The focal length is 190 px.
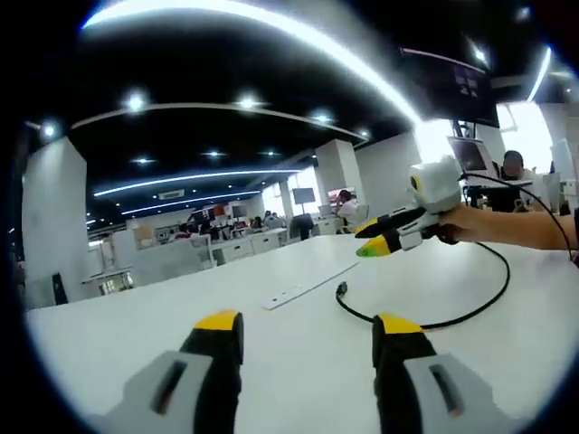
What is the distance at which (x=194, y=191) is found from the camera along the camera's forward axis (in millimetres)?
5434

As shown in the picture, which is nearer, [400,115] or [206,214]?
[400,115]

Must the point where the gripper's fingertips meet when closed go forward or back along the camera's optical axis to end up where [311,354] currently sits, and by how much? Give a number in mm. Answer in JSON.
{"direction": "forward", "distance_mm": 66}

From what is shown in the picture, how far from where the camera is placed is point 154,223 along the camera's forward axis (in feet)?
15.648

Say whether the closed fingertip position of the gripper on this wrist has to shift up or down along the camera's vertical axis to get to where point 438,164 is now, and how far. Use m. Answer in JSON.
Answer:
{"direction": "up", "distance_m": 0.132}

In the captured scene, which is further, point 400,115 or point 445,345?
point 400,115

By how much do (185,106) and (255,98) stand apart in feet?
3.764

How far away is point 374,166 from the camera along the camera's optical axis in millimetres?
5274

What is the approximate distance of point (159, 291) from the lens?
511mm

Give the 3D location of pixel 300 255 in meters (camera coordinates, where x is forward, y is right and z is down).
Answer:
(0.775, -0.009, 0.134)

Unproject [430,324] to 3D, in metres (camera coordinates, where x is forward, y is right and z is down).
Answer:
(0.178, 0.162, 0.129)

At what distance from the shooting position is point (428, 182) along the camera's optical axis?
22.0cm

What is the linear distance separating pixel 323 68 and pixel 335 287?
289.6 centimetres

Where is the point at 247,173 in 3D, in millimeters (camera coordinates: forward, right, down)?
(5293, -1625, -1446)

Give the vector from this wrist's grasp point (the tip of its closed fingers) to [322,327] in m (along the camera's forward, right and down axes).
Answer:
(0.122, 0.031, 0.102)

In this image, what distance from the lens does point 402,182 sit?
15.304 ft

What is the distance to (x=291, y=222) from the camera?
2.625 meters

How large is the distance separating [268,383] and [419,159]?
533.4 centimetres

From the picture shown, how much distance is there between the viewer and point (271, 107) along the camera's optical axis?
2.883 m

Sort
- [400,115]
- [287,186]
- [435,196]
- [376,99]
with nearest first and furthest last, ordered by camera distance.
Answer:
1. [435,196]
2. [376,99]
3. [400,115]
4. [287,186]

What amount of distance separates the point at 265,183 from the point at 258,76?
416.3 cm

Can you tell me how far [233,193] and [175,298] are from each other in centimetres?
595.2

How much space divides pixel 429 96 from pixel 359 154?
126.11 inches

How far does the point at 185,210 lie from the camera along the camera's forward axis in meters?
5.530

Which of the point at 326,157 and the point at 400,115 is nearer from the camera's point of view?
the point at 400,115

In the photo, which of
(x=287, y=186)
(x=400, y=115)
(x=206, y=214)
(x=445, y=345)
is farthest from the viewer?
(x=287, y=186)

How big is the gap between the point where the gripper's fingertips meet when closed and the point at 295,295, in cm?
27.7
